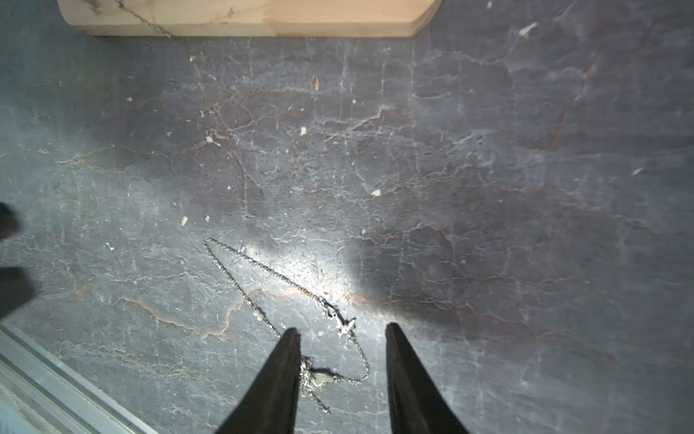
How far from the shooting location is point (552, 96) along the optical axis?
112 mm

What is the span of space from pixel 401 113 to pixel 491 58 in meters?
0.046

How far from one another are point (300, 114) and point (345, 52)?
0.040 metres

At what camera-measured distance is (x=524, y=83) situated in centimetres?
11.4

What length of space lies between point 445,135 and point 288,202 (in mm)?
94

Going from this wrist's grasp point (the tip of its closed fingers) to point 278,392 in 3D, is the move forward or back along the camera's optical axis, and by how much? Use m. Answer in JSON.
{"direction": "back", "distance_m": 0.030}

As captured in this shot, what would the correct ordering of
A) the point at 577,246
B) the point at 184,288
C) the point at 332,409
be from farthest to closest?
the point at 184,288 → the point at 332,409 → the point at 577,246

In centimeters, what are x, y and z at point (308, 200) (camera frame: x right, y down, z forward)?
(-2.0, -0.6, 14.5)

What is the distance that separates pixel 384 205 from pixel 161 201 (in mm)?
157

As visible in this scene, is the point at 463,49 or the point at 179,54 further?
the point at 179,54

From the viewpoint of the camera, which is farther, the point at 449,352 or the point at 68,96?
the point at 68,96

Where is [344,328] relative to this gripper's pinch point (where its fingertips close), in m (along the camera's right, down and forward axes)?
(0.001, 0.015, 0.050)

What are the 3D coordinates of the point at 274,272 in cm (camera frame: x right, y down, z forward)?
(-4.2, 3.7, 15.4)

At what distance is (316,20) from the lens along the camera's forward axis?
12.7 cm

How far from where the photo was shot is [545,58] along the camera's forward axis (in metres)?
0.111

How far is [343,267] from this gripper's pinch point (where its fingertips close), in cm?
5.1

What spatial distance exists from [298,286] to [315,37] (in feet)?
0.447

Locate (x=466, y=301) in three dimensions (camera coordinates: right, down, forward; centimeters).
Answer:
(6.6, 4.5, 12.7)

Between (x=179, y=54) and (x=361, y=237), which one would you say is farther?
(x=179, y=54)

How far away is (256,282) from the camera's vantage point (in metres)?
0.158

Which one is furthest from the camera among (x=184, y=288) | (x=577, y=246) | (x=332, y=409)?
(x=184, y=288)

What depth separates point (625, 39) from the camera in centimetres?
10.4

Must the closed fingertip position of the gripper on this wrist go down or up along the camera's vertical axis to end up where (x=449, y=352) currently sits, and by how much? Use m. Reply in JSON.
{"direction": "down", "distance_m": 0.021}

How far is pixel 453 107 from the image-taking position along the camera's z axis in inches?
4.81

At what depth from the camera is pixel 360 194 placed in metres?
0.137

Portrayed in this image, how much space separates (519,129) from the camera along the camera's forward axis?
116mm

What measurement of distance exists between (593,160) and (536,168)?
0.072ft
